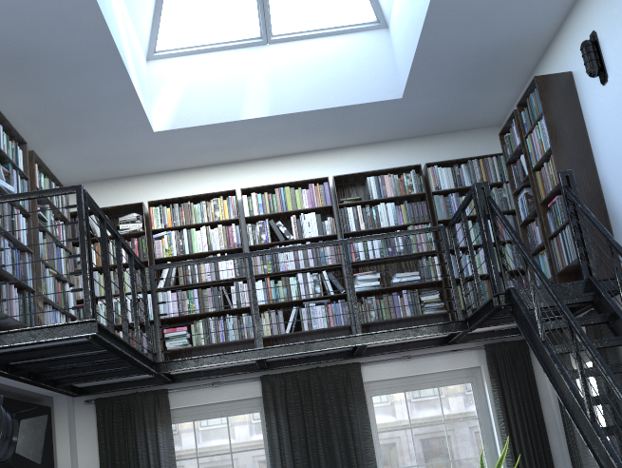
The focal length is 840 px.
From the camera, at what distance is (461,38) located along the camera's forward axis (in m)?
6.56

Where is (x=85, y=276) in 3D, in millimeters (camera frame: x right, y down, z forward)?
(-1322, 248, 4888)

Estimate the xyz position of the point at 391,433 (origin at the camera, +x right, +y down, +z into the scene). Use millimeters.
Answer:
(750, 1855, 7915)

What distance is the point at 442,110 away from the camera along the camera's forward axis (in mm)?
7941

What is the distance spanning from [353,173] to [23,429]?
502cm

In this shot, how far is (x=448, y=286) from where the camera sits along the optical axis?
7.19 meters

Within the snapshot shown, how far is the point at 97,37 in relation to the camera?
5.69 m

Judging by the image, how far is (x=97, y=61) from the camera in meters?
6.01

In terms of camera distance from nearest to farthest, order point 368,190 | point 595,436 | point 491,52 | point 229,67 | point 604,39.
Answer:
point 595,436 < point 604,39 < point 491,52 < point 229,67 < point 368,190

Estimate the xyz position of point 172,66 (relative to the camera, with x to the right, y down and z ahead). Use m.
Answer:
(-1.26, -1.52, 7.56)

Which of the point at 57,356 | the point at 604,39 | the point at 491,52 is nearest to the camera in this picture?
the point at 57,356

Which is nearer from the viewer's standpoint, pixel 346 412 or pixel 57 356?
pixel 57 356

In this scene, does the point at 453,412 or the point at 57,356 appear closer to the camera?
the point at 57,356

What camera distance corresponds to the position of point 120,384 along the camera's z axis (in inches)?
307

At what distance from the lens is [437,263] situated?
7.93 metres

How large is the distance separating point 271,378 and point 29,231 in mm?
2752

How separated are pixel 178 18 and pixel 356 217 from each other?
246cm

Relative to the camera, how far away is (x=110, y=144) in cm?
750

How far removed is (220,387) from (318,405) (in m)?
0.93

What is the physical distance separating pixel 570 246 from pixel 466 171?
1.99 metres

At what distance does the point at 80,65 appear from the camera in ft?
19.8

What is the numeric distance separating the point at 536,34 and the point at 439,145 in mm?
1994

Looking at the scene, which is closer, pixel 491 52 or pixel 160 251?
pixel 491 52
